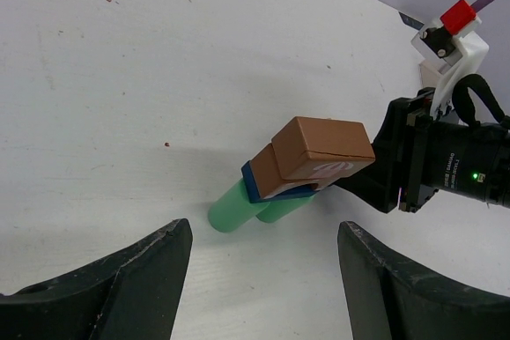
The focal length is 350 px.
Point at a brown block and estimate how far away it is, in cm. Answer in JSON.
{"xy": [314, 148], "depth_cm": 20.3}
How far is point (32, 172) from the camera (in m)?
0.241
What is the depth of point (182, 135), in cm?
31.9
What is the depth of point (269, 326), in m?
0.291
